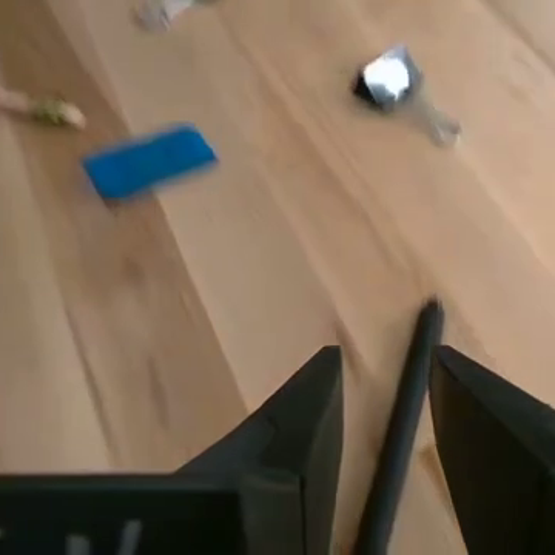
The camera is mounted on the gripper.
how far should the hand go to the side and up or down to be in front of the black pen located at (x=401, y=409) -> 8 mm right and 46 mm down.
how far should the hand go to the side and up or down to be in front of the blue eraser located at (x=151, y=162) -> 90 mm left and 28 mm up.
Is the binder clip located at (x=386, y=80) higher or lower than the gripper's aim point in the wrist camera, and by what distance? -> 60 mm up.
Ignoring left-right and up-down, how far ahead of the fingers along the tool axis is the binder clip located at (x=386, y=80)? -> 167 mm.
